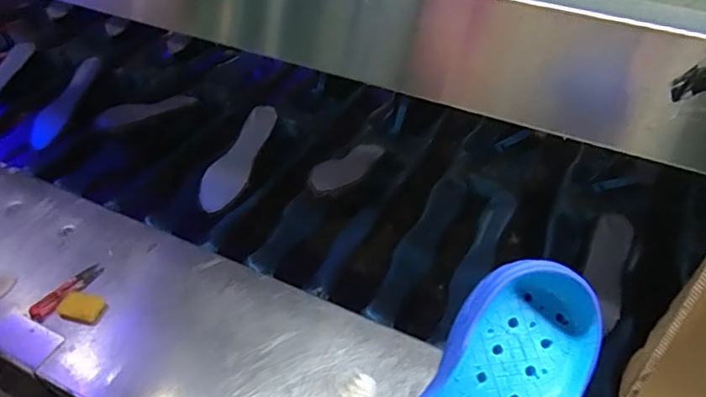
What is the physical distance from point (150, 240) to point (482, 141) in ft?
2.090

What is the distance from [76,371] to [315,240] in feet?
1.408

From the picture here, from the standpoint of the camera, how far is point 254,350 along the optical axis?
651 mm

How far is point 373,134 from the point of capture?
1.050 m

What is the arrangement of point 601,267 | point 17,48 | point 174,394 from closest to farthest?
point 174,394, point 601,267, point 17,48

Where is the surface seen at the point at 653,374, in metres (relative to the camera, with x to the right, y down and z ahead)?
(0.283, 0.166, 0.513)

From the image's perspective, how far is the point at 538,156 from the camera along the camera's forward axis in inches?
41.22

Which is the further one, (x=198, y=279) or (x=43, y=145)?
(x=43, y=145)

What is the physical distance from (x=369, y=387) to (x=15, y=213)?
28.79 inches

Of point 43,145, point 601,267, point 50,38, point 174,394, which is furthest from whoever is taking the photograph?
point 50,38

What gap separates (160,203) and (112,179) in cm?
11.9

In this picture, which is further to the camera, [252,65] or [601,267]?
[252,65]

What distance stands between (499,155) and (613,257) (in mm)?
327

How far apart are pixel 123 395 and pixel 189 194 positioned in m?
0.374

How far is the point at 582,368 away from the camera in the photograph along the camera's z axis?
1.024ft

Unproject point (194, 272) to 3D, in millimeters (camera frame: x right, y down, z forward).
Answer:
(-213, 99, 735)

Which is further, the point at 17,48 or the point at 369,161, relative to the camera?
the point at 17,48

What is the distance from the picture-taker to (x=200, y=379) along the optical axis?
0.630 meters

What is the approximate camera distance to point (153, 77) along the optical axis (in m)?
1.212

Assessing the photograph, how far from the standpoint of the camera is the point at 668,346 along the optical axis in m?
0.485

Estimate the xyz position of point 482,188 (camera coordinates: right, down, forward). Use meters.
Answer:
(0.229, -0.017, 0.967)

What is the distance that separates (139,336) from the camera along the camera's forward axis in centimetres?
67.1

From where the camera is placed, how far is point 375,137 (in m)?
1.041
